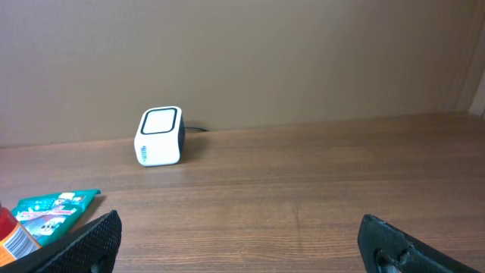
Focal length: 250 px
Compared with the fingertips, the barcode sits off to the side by 19 cm to the left.
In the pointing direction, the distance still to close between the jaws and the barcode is 8 cm.
